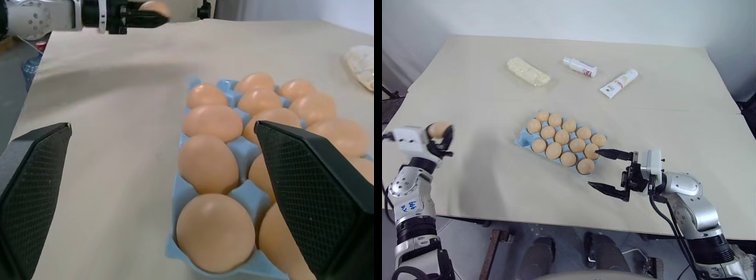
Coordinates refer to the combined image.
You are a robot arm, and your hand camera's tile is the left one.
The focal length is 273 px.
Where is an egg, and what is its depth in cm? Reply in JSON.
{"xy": [153, 7], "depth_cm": 41.1}
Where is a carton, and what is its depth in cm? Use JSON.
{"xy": [245, 193], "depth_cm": 17.1}
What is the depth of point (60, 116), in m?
0.31
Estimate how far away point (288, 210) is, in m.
0.08
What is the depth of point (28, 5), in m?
0.36
